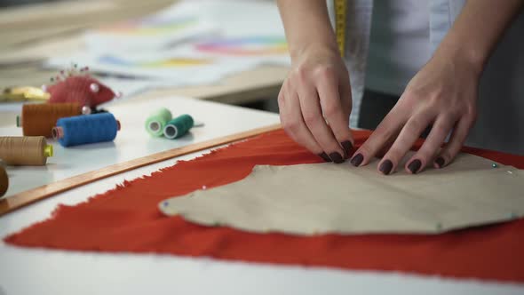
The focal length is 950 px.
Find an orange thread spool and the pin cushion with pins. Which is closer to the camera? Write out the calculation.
Orange thread spool: at (45, 117), depth ≈ 92.9 cm
Pin cushion with pins: at (78, 88), depth ≈ 102.5 cm
Comparison: 92.9 < 102.5
Answer: orange thread spool
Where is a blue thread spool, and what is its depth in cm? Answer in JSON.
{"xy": [86, 129], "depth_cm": 90.8}
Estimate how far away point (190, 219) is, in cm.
70.8
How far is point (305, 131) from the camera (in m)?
0.833
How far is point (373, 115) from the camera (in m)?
1.096
